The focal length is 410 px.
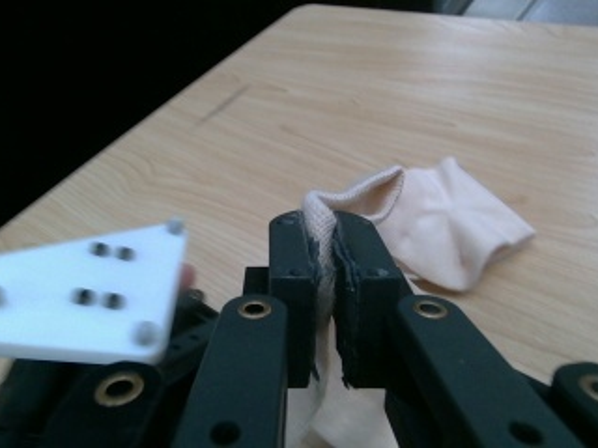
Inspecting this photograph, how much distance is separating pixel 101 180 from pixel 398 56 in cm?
32.6

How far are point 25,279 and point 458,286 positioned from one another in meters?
0.212

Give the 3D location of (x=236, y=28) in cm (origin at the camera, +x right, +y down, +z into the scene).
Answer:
(-9.8, -30.7, 63.2)

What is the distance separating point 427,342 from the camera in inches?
2.46

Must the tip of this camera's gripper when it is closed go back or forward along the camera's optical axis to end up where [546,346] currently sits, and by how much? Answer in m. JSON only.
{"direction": "forward", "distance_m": 0.099}

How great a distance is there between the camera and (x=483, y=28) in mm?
433

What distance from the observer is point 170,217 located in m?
0.332

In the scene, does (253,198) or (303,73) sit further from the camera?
(303,73)

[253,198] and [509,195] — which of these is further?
[253,198]

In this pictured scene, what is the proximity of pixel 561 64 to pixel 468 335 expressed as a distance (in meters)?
0.399

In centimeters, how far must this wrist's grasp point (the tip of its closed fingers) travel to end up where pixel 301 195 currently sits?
20.9

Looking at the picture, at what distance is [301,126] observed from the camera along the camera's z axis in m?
0.380

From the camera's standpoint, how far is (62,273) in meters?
0.118

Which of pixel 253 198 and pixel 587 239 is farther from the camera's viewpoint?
pixel 253 198

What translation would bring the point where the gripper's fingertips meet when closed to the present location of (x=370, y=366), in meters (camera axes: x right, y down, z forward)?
(0.009, 0.021, -0.035)

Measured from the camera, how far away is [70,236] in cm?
34.1

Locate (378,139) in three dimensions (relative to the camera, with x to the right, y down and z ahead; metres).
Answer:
(0.067, -0.072, 0.346)

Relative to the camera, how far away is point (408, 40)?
1.466 ft

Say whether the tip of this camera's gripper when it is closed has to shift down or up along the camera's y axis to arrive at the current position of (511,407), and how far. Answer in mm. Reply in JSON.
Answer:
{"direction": "down", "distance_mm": 16}

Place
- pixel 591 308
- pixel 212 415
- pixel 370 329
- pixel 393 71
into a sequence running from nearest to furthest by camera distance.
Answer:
pixel 212 415
pixel 370 329
pixel 591 308
pixel 393 71

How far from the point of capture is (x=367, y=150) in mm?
340

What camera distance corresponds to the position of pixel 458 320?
0.068 m

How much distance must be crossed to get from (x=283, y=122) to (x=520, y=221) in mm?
227

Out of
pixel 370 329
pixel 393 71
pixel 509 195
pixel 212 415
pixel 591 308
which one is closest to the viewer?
pixel 212 415

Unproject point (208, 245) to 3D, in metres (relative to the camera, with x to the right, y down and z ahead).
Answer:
(-0.068, 0.016, 0.303)

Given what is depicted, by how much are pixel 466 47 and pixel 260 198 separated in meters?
0.269

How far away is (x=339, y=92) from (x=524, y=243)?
0.760 ft
